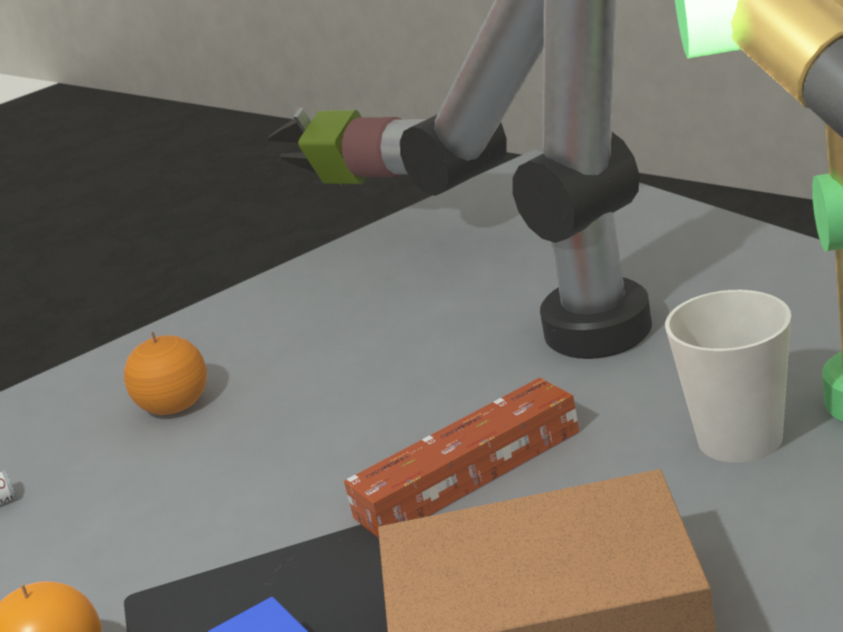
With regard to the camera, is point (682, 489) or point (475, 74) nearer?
point (682, 489)

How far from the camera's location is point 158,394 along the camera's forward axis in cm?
128.6

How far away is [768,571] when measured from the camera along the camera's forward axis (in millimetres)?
980

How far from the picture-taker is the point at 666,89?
3487 millimetres

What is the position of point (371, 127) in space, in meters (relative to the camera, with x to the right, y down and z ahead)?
(-0.051, -0.191, 1.497)

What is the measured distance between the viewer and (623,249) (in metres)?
1.444

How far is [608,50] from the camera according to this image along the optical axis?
3.759 feet

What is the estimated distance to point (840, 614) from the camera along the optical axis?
3.052 ft

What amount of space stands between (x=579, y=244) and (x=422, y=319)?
21.5 centimetres

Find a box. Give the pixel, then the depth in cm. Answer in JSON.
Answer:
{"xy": [463, 456], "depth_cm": 110.9}

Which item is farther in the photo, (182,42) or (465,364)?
(182,42)

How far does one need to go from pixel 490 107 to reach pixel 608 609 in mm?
583

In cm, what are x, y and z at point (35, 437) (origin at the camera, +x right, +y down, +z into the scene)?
(-35.0, 11.0, 133.3)

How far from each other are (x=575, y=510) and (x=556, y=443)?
0.627 feet

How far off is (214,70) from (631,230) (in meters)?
3.400

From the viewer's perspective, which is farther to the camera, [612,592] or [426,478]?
[426,478]

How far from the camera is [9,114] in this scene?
202.57 inches

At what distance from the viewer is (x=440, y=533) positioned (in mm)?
976
